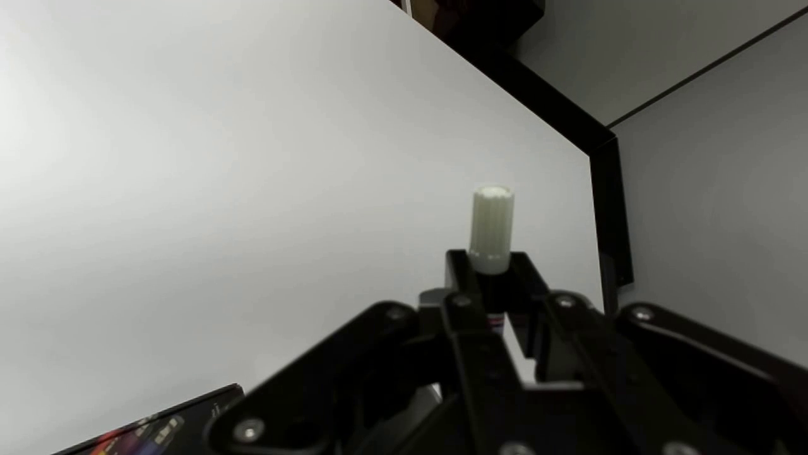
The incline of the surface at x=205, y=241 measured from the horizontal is 0 degrees.
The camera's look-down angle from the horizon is 46 degrees.
